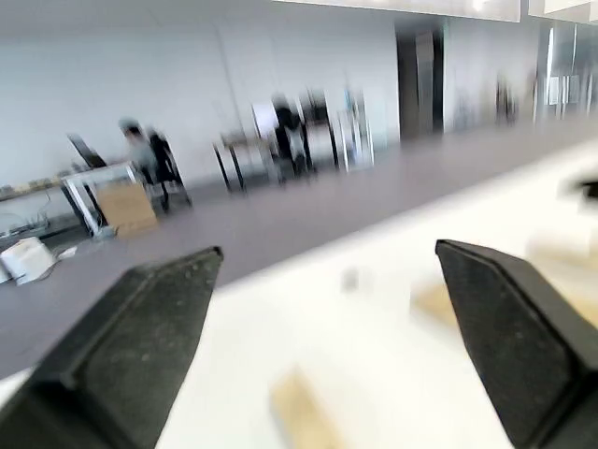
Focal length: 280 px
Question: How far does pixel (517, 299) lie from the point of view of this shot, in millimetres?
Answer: It's about 61mm away.

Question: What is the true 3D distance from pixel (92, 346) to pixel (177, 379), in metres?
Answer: The distance is about 0.028m.

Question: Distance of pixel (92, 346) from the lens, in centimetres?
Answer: Approximately 4.9cm.

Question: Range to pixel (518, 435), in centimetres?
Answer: About 6.1cm.

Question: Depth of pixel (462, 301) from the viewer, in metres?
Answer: About 0.083m from the camera.

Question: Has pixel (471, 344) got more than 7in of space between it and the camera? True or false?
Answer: False

